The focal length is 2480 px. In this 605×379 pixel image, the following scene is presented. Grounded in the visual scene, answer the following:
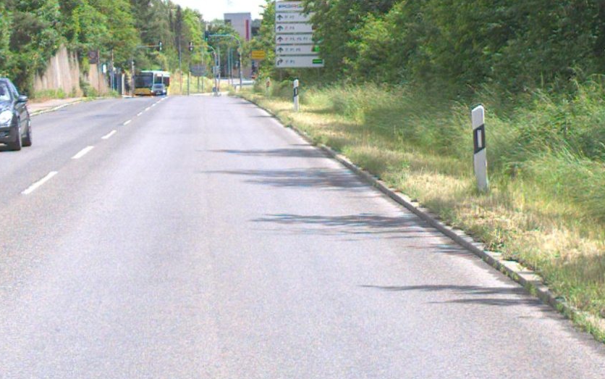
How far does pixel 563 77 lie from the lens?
156ft

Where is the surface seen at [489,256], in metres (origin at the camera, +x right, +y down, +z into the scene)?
(1.51, 0.54, 20.09)

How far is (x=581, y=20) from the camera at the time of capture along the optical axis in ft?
159

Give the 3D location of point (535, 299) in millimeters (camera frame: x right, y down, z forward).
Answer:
(1540, 722, 16508)

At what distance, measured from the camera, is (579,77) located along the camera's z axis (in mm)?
47520

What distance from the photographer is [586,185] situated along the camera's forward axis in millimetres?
27995

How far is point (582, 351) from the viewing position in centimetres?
1356

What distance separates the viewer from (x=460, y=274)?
18499mm

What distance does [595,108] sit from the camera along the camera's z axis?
127 feet

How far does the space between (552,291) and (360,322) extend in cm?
185

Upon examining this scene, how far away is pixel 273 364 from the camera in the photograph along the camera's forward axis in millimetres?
12864

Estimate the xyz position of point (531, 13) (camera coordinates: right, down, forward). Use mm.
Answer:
(4476, -3410, 48446)

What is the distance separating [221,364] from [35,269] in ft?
20.1

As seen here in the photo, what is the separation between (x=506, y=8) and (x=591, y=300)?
37.8m

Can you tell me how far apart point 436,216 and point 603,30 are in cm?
2307

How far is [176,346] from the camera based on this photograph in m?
13.6
